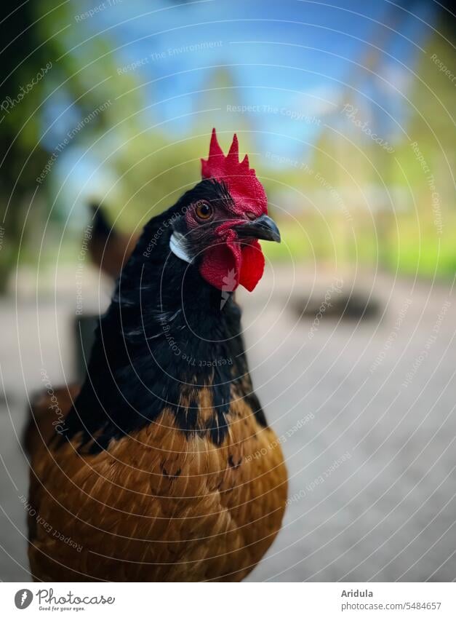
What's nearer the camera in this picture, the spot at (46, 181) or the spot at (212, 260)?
The spot at (212, 260)

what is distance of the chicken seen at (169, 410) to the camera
About 18.4 inches

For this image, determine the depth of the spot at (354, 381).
About 23.2 inches

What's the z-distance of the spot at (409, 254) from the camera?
About 21.7 inches

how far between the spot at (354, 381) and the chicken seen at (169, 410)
About 6.8 inches

